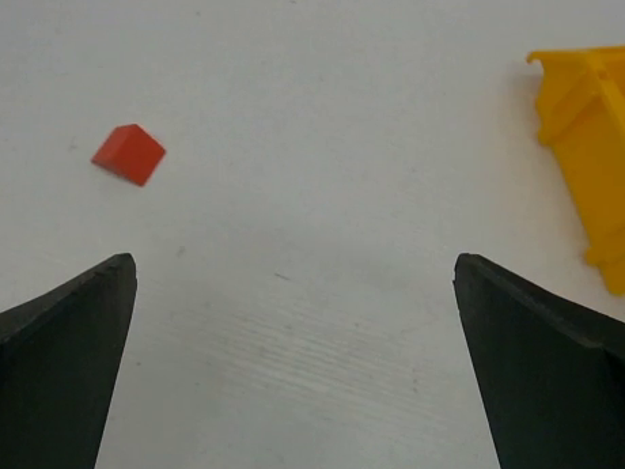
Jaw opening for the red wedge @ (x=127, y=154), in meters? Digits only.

0.033

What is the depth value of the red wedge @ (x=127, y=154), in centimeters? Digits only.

31.8

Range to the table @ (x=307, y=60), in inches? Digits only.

14.9

